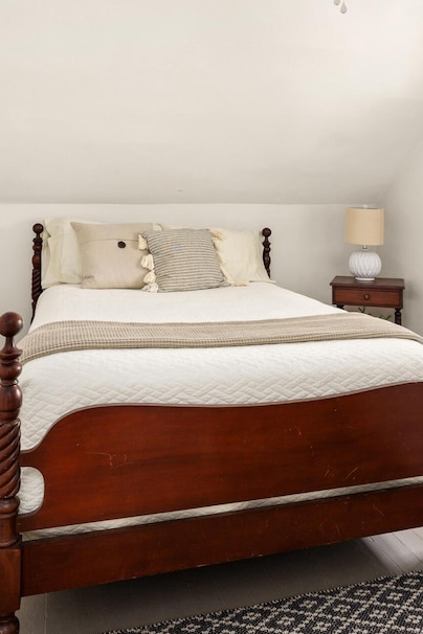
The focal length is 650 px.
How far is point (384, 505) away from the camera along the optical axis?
2.05 metres

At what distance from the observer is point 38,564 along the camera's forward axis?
1.79 meters

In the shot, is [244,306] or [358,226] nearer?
[244,306]

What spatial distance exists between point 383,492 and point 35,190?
2904 mm

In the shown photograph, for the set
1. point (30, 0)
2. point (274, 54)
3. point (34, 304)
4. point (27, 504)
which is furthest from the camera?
point (34, 304)

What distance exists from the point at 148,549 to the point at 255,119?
268cm

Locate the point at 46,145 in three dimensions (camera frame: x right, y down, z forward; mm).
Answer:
(-948, -988, 3748)

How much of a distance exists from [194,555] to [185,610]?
0.24 m

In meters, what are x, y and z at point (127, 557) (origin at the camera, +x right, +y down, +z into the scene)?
(-0.23, 0.65, 1.85)

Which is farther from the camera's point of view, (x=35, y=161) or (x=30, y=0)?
(x=35, y=161)

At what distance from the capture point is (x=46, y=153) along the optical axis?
12.5 feet

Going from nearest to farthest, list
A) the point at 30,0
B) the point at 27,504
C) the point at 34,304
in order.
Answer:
the point at 27,504
the point at 30,0
the point at 34,304

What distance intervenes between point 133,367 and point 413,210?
2910mm

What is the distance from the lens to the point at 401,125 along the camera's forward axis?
156 inches

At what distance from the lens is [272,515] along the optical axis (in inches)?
77.1

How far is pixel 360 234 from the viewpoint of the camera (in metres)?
4.19

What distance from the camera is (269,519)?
6.42ft

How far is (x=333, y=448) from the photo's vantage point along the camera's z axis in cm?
199

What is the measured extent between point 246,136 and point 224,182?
0.44 m

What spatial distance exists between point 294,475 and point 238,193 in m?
2.76

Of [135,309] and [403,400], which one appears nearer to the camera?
[403,400]

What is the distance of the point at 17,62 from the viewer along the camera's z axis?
3163 mm

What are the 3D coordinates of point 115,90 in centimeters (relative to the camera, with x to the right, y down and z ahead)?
(-51, -121, 344)
